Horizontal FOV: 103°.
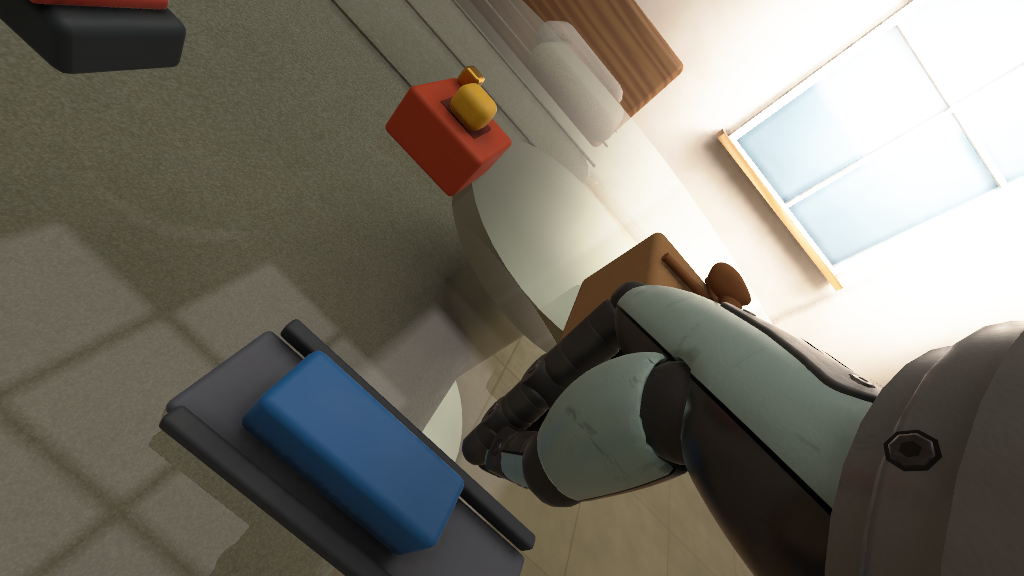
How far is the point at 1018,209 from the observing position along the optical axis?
7.093ft

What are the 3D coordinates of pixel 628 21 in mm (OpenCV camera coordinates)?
(557, -1275, 1956)

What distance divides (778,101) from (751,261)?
1000mm

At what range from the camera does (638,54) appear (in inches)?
79.10

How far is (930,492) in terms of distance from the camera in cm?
3.4

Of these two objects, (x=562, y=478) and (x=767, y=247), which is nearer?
(x=562, y=478)

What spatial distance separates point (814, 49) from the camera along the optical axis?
2111mm

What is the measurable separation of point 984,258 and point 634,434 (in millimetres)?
3174

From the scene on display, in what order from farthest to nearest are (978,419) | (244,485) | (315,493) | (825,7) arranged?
(825,7), (315,493), (244,485), (978,419)

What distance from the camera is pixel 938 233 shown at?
2330mm

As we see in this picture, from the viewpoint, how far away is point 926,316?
2105 mm

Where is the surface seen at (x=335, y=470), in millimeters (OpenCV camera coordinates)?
(-67, 69, 154)

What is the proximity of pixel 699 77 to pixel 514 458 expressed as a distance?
276.4 centimetres

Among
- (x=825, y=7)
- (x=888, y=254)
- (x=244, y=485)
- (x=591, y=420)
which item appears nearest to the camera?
(x=591, y=420)

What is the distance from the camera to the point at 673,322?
0.09 metres

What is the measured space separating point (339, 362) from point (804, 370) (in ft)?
0.61

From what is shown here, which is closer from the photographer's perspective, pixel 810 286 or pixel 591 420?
pixel 591 420

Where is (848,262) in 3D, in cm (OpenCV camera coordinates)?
(207.3, -15.7, 251.8)

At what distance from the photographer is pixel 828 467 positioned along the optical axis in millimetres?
48

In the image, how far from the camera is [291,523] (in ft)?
0.50

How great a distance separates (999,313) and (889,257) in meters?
0.68

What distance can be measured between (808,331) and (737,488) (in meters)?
3.15
